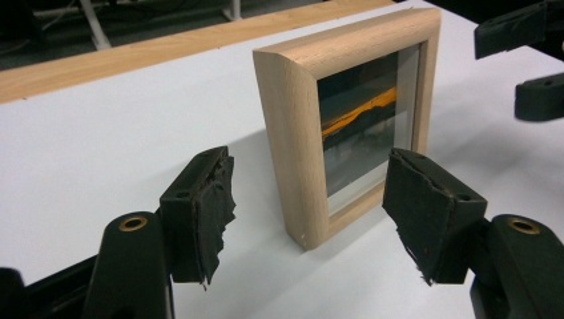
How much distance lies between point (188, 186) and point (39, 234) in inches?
6.83

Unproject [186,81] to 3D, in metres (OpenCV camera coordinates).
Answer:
(-0.100, -0.082, 0.304)

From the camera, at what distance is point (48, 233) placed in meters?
0.185

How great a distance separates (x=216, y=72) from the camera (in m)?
0.319

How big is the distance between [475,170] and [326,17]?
35.1cm

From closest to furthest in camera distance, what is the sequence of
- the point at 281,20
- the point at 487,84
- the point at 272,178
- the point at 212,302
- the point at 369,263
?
the point at 212,302
the point at 369,263
the point at 272,178
the point at 487,84
the point at 281,20

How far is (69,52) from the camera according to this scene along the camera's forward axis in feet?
4.590

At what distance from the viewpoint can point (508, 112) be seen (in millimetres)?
315

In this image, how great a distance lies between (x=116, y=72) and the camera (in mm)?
339

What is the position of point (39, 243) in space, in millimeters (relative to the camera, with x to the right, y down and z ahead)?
(-153, 53, 180)

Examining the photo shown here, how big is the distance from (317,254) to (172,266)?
5.20 inches

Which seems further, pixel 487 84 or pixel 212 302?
pixel 487 84

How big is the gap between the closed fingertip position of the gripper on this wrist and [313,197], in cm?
5.1

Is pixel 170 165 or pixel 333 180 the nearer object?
pixel 333 180

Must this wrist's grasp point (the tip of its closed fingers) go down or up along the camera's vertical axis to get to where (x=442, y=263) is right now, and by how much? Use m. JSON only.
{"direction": "down", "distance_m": 0.020}

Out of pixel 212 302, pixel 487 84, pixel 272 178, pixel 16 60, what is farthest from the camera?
pixel 16 60

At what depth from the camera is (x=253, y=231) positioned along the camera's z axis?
0.648 ft

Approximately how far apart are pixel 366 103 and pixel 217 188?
0.404 ft

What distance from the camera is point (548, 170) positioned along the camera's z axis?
26.1cm

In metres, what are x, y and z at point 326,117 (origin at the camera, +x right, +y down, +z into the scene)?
(0.025, -0.024, 0.161)

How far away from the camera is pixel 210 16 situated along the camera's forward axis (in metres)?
1.788

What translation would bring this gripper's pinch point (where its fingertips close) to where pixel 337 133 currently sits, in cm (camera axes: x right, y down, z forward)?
(2.3, -2.3, 5.9)

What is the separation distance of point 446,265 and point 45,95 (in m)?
0.344

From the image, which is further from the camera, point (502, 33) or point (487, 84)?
point (487, 84)

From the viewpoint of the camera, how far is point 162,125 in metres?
0.258

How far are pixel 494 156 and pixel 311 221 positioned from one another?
208 millimetres

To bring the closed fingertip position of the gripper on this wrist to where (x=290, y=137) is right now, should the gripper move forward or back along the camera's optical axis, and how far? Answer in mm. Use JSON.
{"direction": "forward", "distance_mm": 30}
